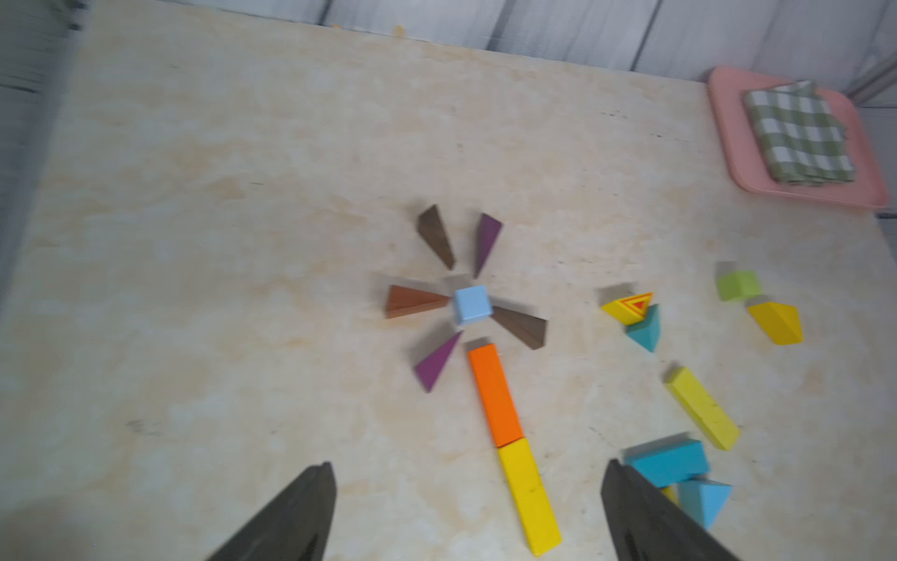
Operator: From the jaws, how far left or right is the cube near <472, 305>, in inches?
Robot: 0.5 in right
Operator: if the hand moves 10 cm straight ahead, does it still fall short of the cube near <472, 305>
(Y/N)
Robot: Y
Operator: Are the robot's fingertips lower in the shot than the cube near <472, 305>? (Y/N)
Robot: Y
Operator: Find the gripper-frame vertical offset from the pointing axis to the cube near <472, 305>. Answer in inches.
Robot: 2.3 in down
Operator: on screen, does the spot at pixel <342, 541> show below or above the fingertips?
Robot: below
